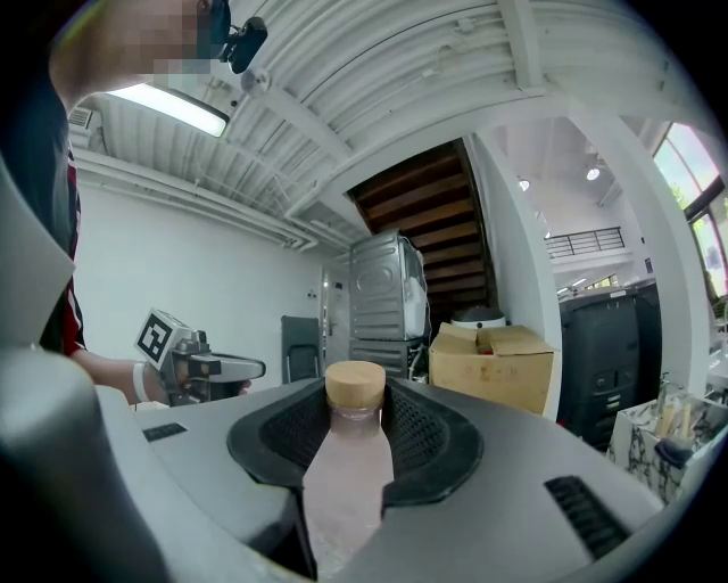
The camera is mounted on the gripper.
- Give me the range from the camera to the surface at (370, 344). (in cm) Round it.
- 127 centimeters
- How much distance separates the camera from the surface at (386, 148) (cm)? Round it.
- 121 centimeters
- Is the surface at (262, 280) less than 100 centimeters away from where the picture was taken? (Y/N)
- N
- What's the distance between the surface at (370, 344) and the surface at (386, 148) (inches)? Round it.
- 64 inches
